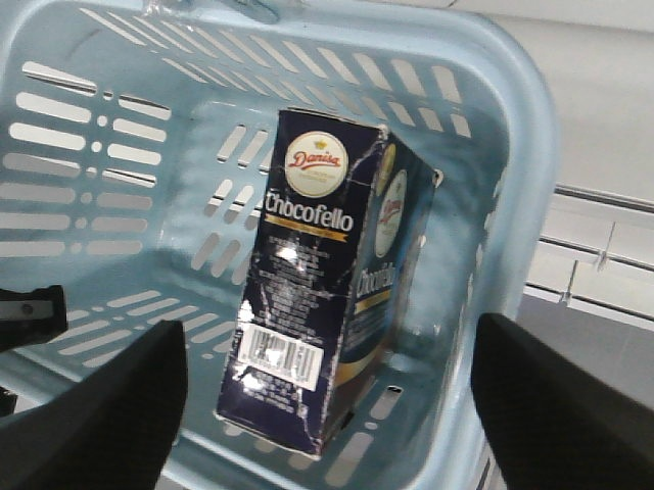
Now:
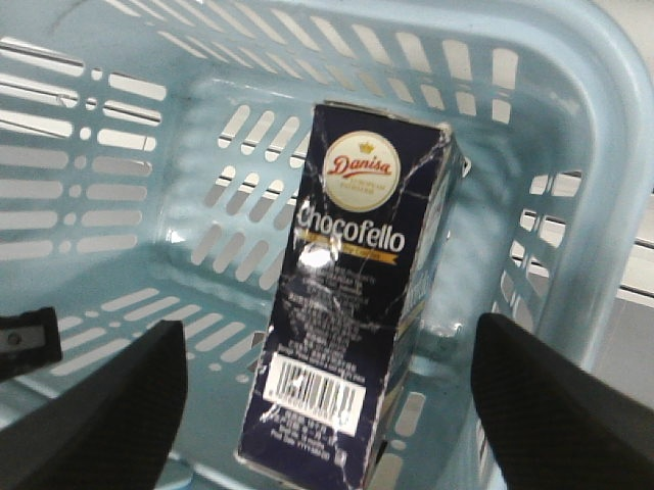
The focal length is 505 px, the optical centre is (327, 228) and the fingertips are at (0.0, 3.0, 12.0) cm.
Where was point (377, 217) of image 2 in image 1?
[329, 201]
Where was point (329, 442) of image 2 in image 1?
[293, 397]
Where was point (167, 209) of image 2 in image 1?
[170, 219]
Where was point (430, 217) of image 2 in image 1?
[385, 209]
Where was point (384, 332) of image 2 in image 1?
[337, 300]
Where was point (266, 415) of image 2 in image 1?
[240, 376]
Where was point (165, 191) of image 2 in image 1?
[168, 202]
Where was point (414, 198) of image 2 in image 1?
[359, 186]
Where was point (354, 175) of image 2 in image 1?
[310, 167]
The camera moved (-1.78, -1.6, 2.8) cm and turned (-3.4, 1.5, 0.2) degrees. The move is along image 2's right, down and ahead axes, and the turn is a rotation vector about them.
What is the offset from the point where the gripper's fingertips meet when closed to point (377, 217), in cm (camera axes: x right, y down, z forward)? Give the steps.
Same point in image 1: (329, 201)
Lens distortion: small
With the camera's turn undone = (329, 201) rotated by (3.4, -1.5, -0.2) degrees = (316, 171)
Parallax in x = 316 - 377 = -61 px
Pixels from centre = 316 - 327 = -11 px
Depth = (focal length * move right - pixels from centre * move ahead) / parallax = (505 * (-1.78) - (-11) * 2.8) / (-61) = (-898.9 - (-30.8)) / (-61) = -868.1 / (-61) = 14.2 cm
Right of the camera = (x - centre x) * depth / focal length = (377 - 327) * 14.2 / 505 = 1.4 cm
Down from the camera = (y - centre y) * depth / focal length = (217 - 228) * 14.2 / 505 = -0.3 cm
From the fingertips = (right, down, depth) - fingertips = (1.4, -0.3, 14.2) - (0.0, 3.0, 12.0) = (1.4, -3.3, 2.2) cm
Would the fingertips close on that exact spot? no
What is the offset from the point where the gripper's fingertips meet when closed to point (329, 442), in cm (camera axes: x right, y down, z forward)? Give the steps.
Same point in image 1: (293, 397)
Lens distortion: small
With the camera's turn undone = (293, 397) rotated by (3.4, -1.5, -0.2) degrees = (281, 365)
Parallax in y = 365 - 442 = -77 px
Pixels from centre = 365 - 228 = 137 px
Depth = (focal length * move down - pixels from centre * move ahead) / parallax = (505 * (-1.6) - 137 * 2.8) / (-77) = (-808 - 383.6) / (-77) = -1191.6 / (-77) = 15.5 cm
Right of the camera = (x - centre x) * depth / focal length = (329 - 327) * 15.5 / 505 = 0.1 cm
Down from the camera = (y - centre y) * depth / focal length = (442 - 228) * 15.5 / 505 = 6.6 cm
From the fingertips = (right, down, depth) - fingertips = (0.1, 6.6, 15.5) - (0.0, 3.0, 12.0) = (0.1, 3.6, 3.5) cm
Would the fingertips close on that exact spot? no
